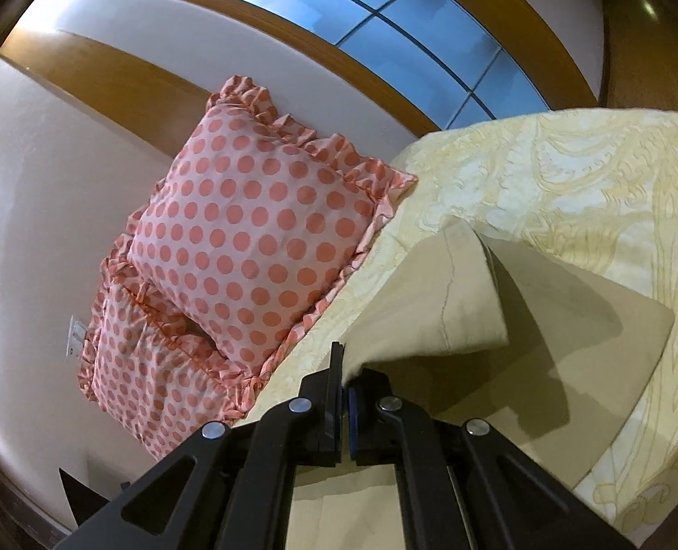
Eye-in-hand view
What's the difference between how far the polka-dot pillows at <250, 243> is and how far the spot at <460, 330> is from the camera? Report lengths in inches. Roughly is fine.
11
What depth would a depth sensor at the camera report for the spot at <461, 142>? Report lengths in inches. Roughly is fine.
11
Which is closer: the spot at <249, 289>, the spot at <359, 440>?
spot at <359, 440>
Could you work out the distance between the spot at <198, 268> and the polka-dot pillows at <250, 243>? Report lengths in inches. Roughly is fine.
4
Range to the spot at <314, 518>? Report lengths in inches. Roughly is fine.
6
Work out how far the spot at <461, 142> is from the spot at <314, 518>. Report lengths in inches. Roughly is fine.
16
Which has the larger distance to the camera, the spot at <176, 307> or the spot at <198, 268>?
spot at <176, 307>
